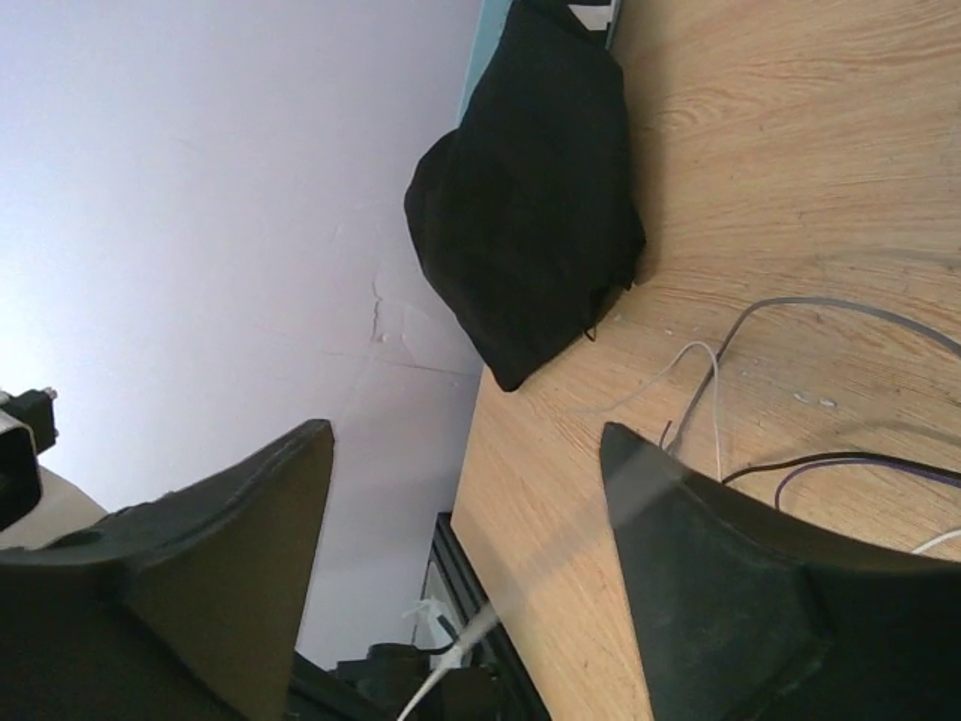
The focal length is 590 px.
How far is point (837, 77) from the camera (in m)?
0.290
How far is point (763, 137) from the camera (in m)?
0.331
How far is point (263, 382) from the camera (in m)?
0.719
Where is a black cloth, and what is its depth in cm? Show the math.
Pixel: (521, 218)
Edges: (464, 327), (618, 67)
Apparent span = sqrt((618 - 464)^2 + (327 - 67)^2) = 302 px
True span: about 26.8 cm
Depth = focal length * true span / apparent span = 590 * 26.8 / 302 = 52.4 cm
